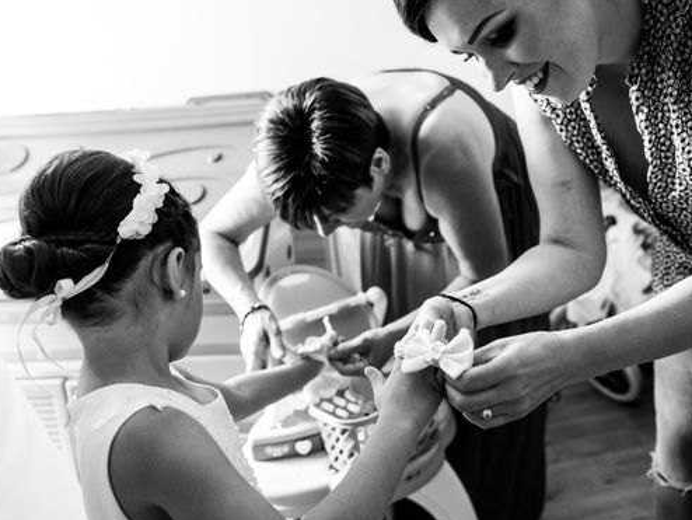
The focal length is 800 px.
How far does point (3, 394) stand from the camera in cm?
122

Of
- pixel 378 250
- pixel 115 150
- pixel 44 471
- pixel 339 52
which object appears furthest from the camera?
pixel 339 52

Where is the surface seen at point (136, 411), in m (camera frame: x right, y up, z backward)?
(-0.21, -0.15, -0.82)

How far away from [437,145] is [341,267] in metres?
0.48

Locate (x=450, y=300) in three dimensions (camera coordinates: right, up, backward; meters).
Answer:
(0.13, -0.05, -1.02)

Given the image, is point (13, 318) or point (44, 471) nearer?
point (44, 471)

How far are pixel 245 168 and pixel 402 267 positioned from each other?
0.47 meters

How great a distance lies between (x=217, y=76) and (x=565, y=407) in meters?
1.48

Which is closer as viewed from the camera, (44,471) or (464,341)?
(464,341)

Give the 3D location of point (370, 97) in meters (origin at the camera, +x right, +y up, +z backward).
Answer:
(0.04, 0.29, -1.41)

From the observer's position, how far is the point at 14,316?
169cm

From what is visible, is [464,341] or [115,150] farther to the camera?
[115,150]

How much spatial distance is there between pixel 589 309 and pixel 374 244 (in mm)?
1034

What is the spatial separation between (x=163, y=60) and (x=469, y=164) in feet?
3.85

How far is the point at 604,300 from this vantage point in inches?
89.8

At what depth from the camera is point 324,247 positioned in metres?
1.73

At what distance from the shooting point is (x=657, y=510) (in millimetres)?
1208

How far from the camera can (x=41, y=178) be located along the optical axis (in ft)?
2.72

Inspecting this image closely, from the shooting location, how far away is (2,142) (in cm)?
193

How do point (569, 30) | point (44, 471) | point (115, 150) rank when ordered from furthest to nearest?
point (115, 150) > point (44, 471) > point (569, 30)

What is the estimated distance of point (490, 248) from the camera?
136 cm

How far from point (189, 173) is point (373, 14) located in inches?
29.5

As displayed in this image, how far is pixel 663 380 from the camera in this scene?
116 cm
